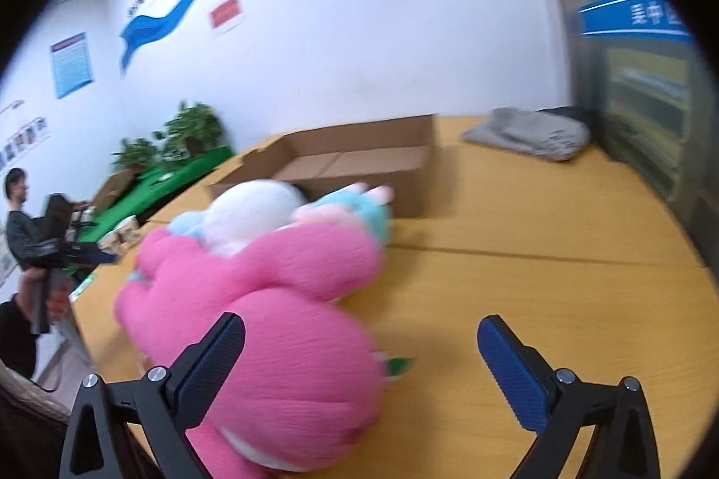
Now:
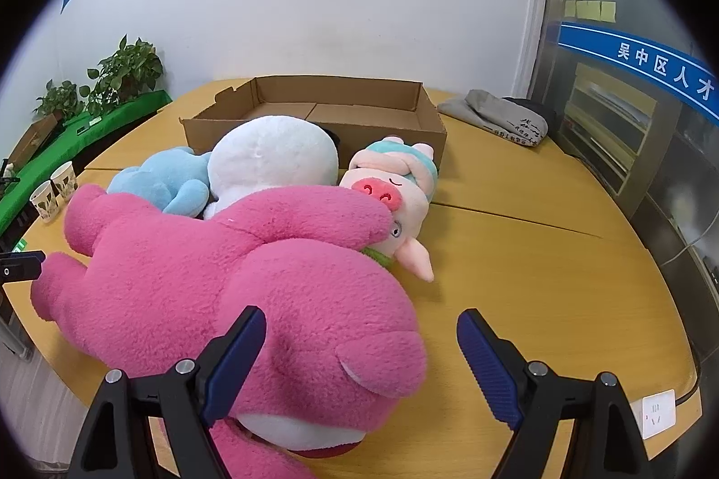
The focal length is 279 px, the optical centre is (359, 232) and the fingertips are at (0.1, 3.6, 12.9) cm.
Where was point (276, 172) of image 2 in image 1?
[241, 232]
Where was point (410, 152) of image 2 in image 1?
[348, 202]
